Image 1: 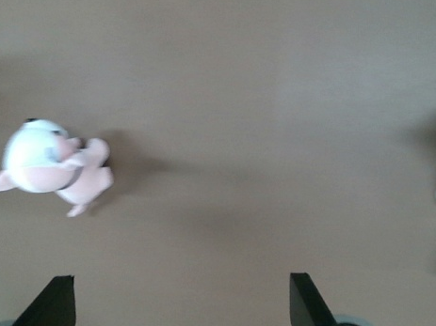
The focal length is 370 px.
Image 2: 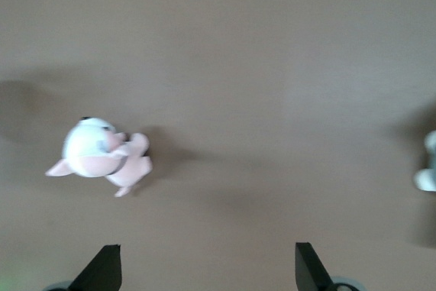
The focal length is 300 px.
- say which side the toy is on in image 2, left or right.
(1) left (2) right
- 1
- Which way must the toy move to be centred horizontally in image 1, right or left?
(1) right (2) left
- 1
